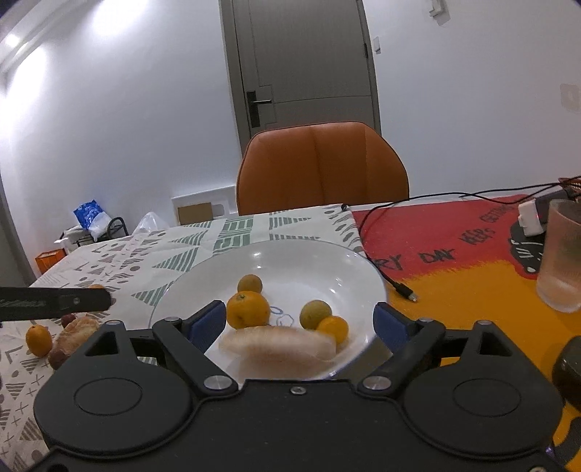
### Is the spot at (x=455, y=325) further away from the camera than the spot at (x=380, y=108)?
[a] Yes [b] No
[b] No

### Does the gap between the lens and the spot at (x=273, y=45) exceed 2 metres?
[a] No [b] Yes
[a] No

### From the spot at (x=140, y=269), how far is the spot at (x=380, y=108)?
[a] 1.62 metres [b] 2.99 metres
[a] 1.62 metres

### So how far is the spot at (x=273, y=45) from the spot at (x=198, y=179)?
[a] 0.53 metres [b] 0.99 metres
[b] 0.99 metres

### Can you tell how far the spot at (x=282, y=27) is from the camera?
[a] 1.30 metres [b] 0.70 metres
[a] 1.30 metres

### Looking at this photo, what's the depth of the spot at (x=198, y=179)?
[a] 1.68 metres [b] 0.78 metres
[a] 1.68 metres

